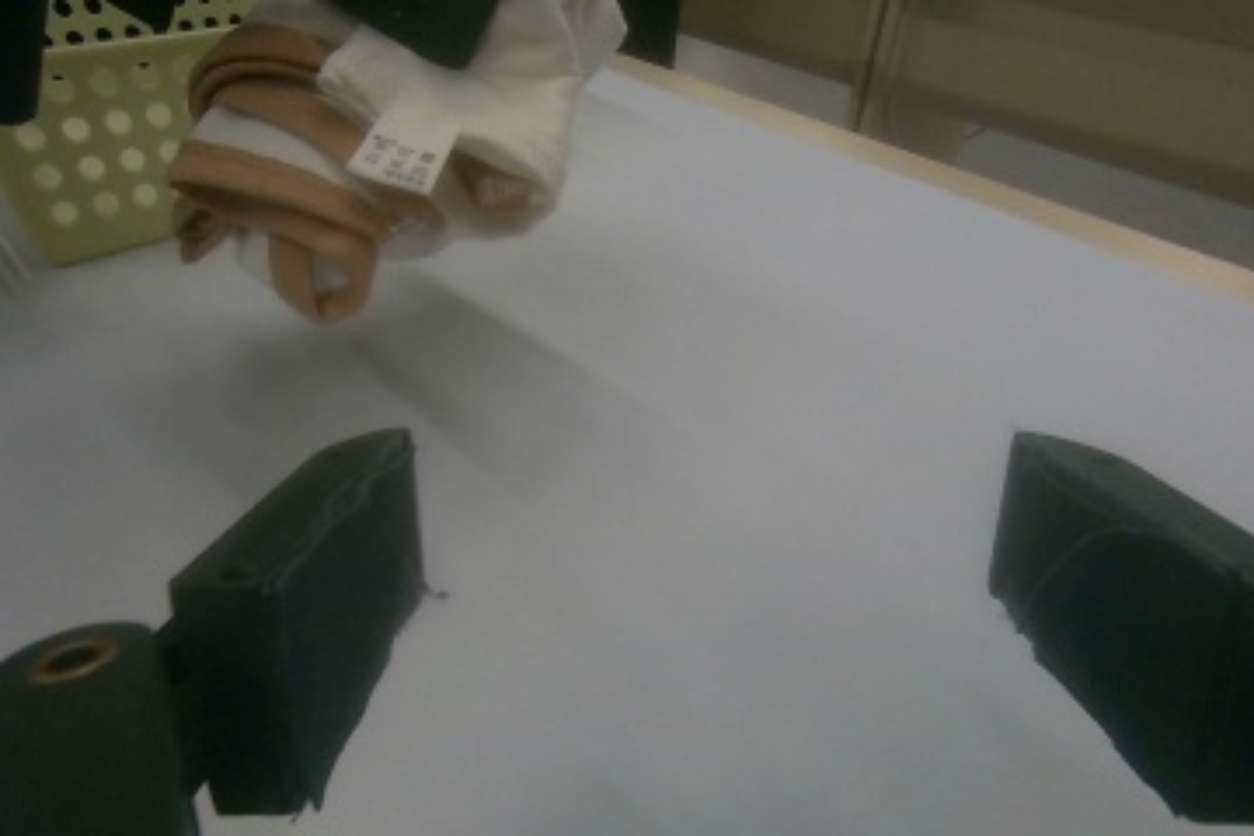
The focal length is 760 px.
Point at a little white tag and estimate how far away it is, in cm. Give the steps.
Position in the image: (405, 151)
Edge pixels: (369, 138), (445, 163)
Apparent size = sqrt((445 - 369)**2 + (163 - 138)**2) = 80 px
Real size ~ 1.8 cm
Distance = focal length * real size / apparent size = 760 * 1.8 / 80 = 17.1 cm
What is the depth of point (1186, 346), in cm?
31.4
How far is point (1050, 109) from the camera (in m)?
1.51
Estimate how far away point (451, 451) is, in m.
0.24
